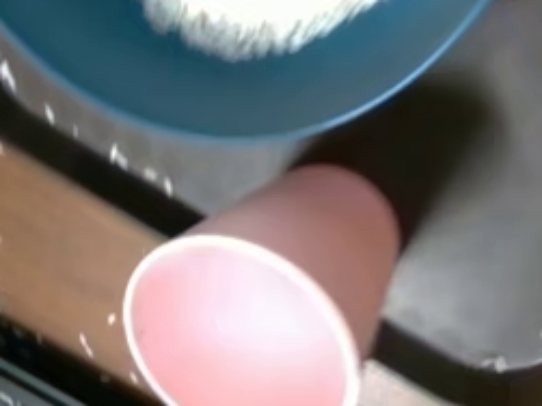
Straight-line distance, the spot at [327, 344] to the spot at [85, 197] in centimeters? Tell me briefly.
It's about 16.4 cm.
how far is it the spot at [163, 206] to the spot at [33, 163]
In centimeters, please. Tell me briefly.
approx 6.3 cm
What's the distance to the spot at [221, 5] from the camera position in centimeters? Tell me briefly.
It's about 25.2 cm away.
